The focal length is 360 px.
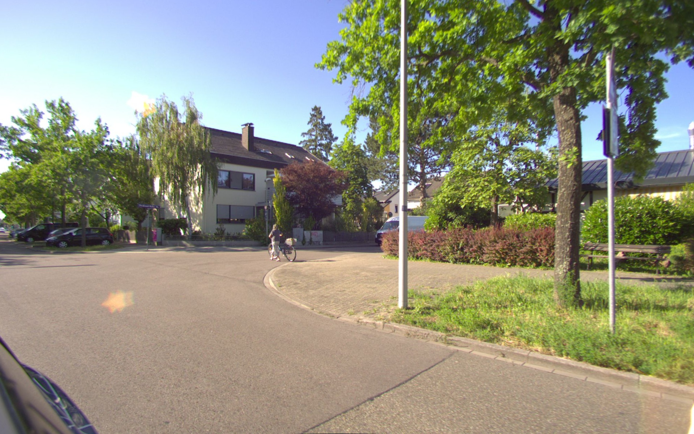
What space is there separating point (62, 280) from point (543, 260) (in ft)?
46.1

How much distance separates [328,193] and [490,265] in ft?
54.8

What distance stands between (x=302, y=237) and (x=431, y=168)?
58.7 ft

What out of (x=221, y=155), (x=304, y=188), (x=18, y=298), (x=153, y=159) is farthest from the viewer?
(x=221, y=155)

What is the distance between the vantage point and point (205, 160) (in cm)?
2324

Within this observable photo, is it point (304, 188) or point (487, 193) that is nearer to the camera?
point (487, 193)

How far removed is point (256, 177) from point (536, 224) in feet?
76.8

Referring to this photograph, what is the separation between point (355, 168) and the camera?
48.6 meters

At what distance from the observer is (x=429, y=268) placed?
12.1 metres

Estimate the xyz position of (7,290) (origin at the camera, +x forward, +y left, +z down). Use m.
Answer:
(8.52, 7.90, 1.72)

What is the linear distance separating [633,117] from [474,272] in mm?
5418

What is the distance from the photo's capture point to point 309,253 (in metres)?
21.7

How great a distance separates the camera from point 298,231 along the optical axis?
26.4m

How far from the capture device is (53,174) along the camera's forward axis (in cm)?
2141

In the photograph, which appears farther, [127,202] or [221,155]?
[127,202]

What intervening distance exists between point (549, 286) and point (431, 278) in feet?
9.75

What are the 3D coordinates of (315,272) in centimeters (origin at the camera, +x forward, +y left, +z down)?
(1173, 85, 178)

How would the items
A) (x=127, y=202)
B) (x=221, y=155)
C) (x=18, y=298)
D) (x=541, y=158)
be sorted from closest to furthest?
(x=18, y=298) → (x=541, y=158) → (x=221, y=155) → (x=127, y=202)

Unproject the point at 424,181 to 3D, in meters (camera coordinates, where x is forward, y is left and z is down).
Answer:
(38.52, -8.90, -3.58)

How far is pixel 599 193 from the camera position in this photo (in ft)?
54.2

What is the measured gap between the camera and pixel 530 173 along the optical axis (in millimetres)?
15364

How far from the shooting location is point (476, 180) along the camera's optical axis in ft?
55.4

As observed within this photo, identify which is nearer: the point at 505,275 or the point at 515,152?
the point at 505,275
